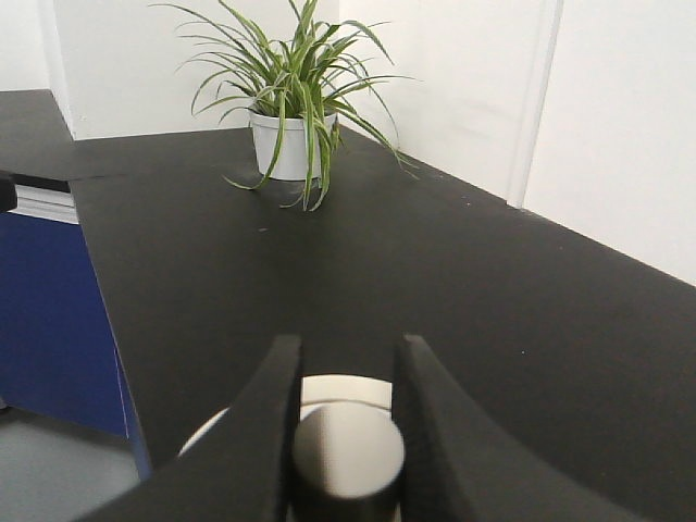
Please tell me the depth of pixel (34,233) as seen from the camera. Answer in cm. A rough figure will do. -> 111 centimetres
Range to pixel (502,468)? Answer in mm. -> 71 millimetres
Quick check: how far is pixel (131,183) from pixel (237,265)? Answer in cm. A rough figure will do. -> 40 centimetres
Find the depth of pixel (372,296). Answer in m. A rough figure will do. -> 0.73 metres
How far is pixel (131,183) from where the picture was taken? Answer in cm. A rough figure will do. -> 103 centimetres
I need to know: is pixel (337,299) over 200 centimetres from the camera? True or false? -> False
